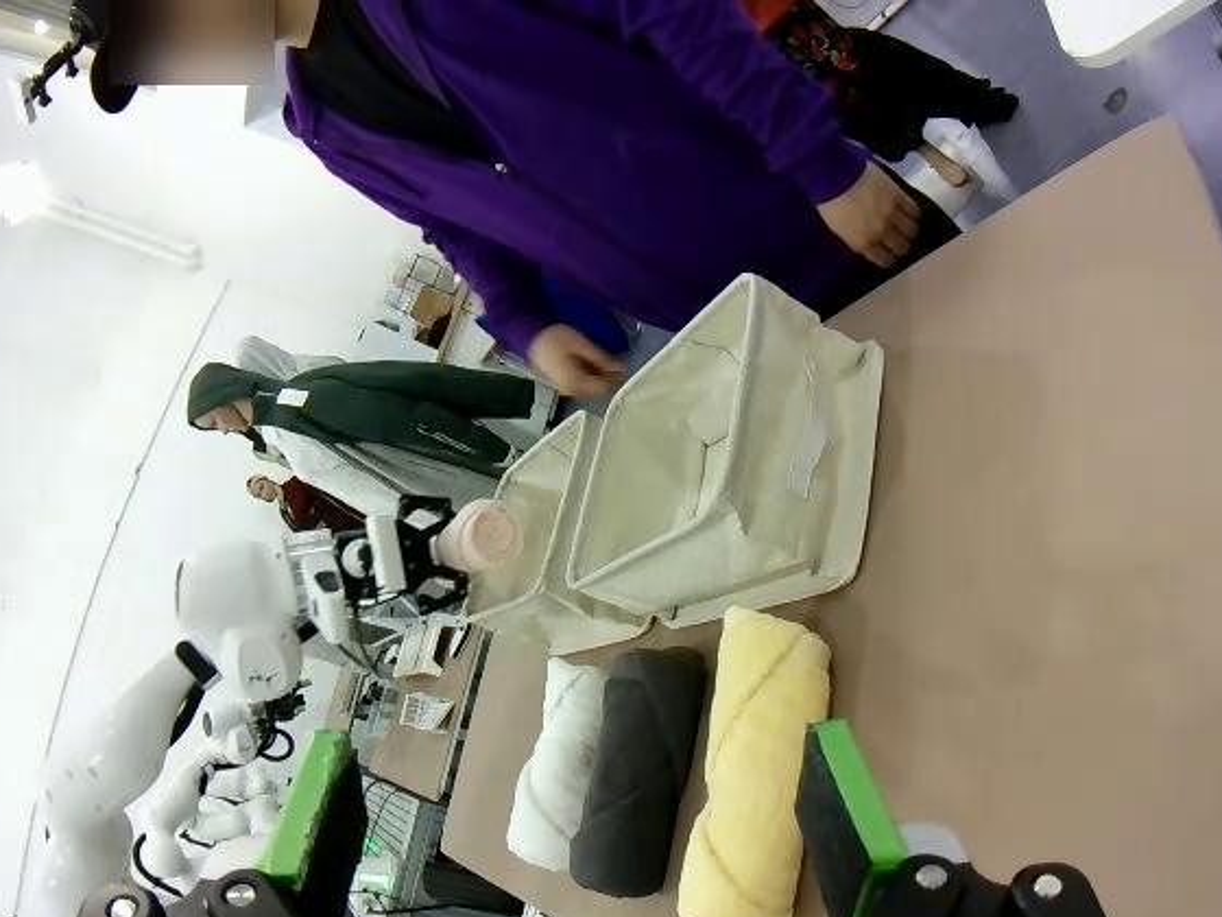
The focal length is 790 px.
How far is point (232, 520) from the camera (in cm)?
542.0
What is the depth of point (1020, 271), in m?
0.492
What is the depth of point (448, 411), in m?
2.158
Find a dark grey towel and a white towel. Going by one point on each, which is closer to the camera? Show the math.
Dark grey towel: pixel (653, 697), depth ≈ 65.3 cm
White towel: pixel (546, 808), depth ≈ 74.3 cm
Comparison: 65.3 < 74.3
Closer to the camera: dark grey towel
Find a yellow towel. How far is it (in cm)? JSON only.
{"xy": [740, 867], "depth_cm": 46.5}
